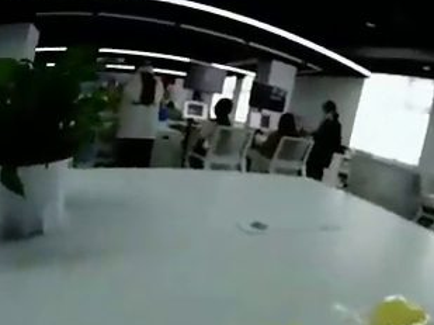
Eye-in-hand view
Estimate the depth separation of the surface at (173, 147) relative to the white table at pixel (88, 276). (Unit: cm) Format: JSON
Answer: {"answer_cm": 288.0}
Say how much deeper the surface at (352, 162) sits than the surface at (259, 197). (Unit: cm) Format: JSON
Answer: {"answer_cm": 77.3}
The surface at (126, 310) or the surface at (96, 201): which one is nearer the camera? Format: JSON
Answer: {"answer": "surface at (126, 310)"}
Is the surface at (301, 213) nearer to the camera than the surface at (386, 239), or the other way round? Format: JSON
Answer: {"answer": "surface at (386, 239)"}
